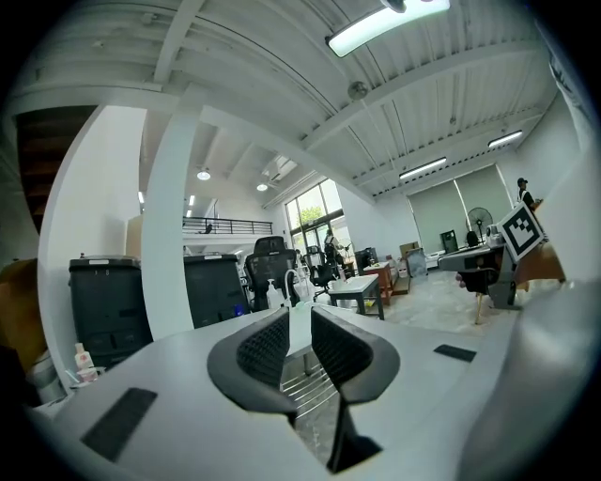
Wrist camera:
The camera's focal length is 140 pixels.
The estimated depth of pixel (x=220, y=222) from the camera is 625.9 centimeters.
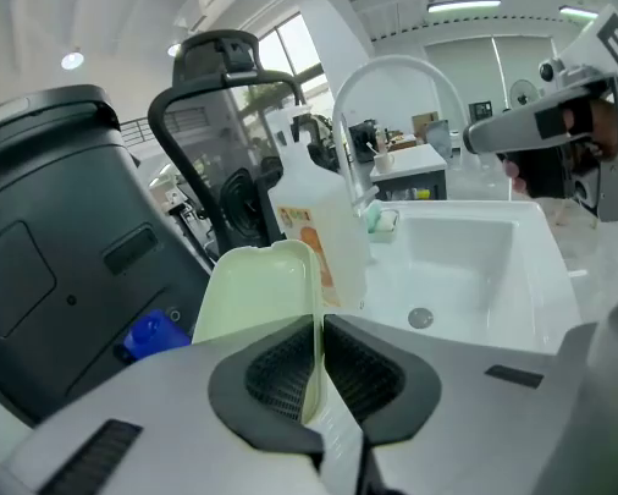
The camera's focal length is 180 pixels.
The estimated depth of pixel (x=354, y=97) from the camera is 358.4 centimeters.
